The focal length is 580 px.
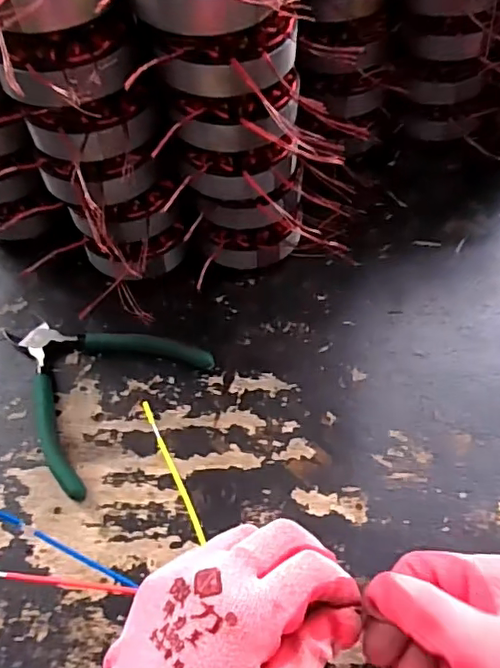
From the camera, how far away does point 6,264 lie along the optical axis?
0.476 metres

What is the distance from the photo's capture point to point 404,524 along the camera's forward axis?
1.144 ft

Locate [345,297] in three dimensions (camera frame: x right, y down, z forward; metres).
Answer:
(0.074, -0.028, 0.448)

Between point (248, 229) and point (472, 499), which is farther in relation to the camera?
point (248, 229)

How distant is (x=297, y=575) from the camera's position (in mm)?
251

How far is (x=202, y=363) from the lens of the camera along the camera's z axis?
1.360 feet

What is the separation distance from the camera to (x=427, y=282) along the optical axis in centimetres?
45.4

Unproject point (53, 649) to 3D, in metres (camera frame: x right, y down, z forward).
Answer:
(-0.106, 0.171, 0.312)

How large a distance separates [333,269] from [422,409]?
133 mm

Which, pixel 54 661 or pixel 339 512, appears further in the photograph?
pixel 339 512

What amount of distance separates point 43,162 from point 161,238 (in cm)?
10.1

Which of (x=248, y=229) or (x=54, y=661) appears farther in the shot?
(x=248, y=229)

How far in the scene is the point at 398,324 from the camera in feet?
1.422

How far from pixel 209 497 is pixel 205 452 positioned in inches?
1.22

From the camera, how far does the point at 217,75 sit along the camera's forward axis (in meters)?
0.344

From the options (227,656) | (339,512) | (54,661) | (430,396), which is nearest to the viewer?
(227,656)

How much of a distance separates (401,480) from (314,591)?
13.4cm

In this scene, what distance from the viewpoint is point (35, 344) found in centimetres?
41.8

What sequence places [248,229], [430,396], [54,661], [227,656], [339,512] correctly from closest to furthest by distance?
1. [227,656]
2. [54,661]
3. [339,512]
4. [430,396]
5. [248,229]

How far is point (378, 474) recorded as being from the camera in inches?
14.48

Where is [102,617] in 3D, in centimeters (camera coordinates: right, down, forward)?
(-8.3, 15.9, 32.3)

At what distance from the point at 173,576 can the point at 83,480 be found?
5.04 inches

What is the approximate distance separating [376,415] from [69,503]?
0.209m
